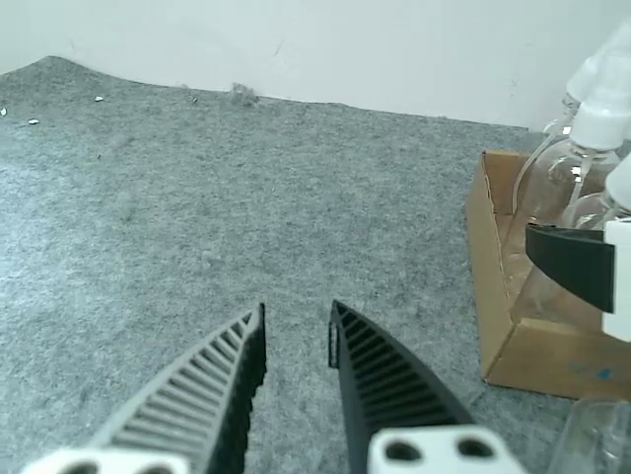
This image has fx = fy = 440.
**So is point 359,152 further from the camera than 0.6 m, would you say? Yes or no?**
no

**So is point 215,388 further from the camera than 0.05 m, would you say? Yes or no?**
yes

**So is point 529,44 further from the camera than 0.3 m, would you say? Yes or no?**
yes

**So is point 545,325 further from the camera than 0.4 m, would you say? Yes or no?**
no

**So is point 555,156 further from the camera than 0.48 m, would you say? Yes or no?**
no

